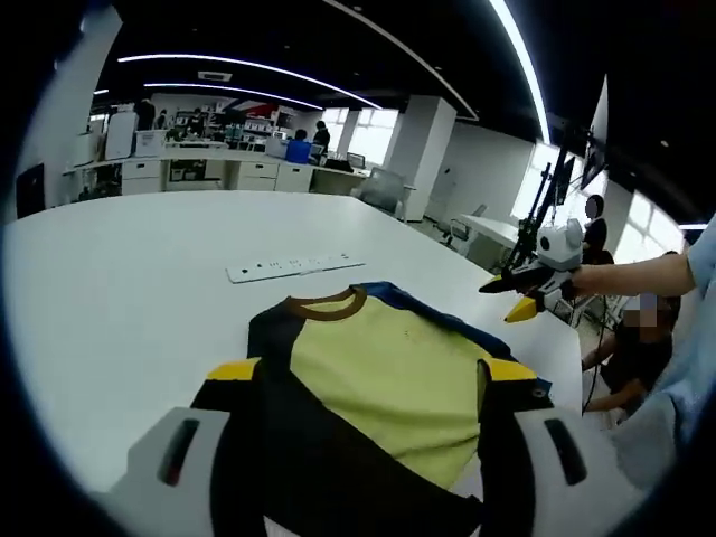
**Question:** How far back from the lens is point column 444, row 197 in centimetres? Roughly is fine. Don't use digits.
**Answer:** Four hundred ninety-four centimetres

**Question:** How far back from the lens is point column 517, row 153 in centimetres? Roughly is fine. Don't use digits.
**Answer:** Three hundred seventy-seven centimetres

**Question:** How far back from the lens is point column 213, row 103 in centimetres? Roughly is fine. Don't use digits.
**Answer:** Four hundred twenty-three centimetres

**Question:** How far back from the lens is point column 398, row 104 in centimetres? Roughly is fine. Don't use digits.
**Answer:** Four hundred sixty-five centimetres

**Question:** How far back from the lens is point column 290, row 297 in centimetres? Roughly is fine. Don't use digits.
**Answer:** Thirty-four centimetres

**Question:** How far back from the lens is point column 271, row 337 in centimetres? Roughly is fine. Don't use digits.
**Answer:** Twenty-six centimetres

